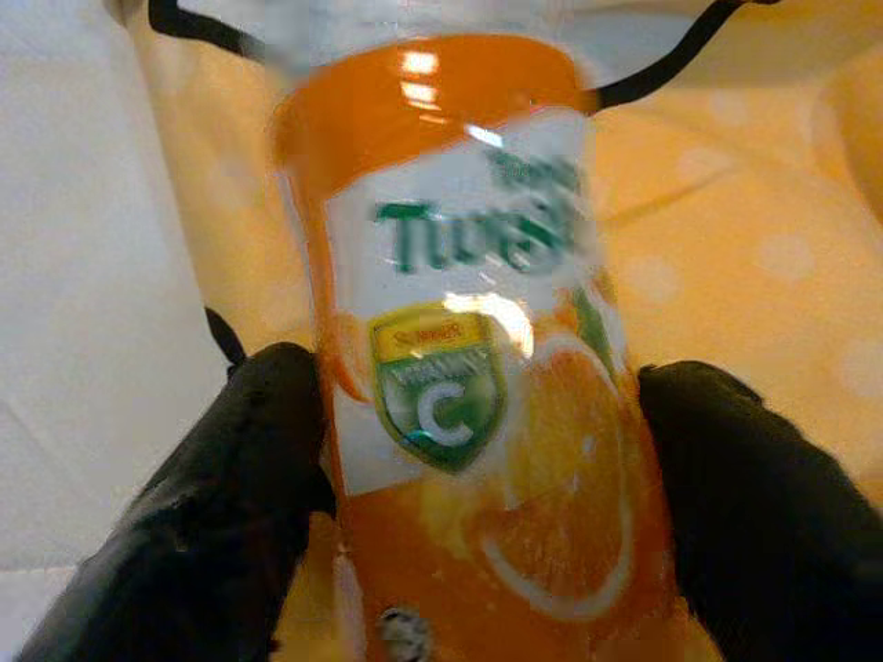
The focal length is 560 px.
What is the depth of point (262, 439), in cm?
7.0
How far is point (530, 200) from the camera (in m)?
0.080
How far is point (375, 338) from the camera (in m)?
0.077
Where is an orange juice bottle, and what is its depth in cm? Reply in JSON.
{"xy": [504, 523], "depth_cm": 7.0}
